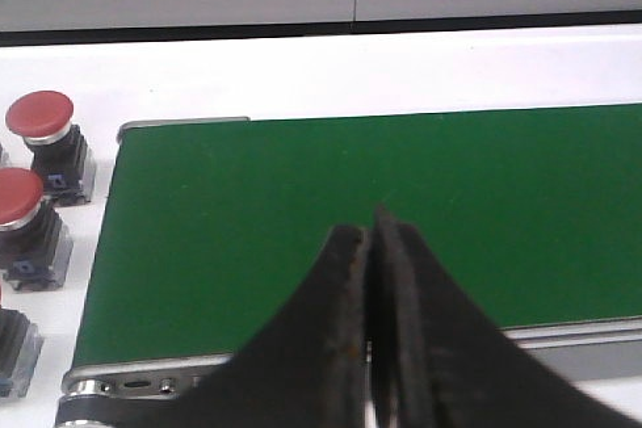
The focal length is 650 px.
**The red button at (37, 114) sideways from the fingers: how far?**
left 19.7 cm

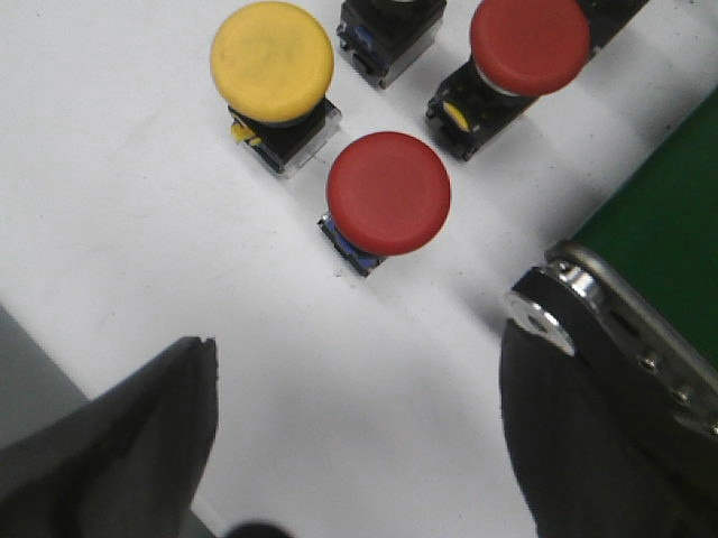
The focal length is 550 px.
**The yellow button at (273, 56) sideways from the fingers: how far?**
left 2.5 cm

